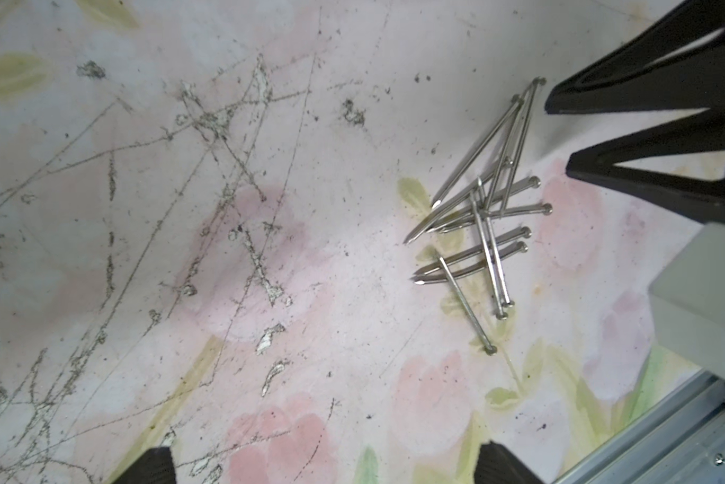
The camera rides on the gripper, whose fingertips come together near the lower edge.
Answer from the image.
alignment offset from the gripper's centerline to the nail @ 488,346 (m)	right: 0.10 and down: 0.05
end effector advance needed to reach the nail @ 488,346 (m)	0.11
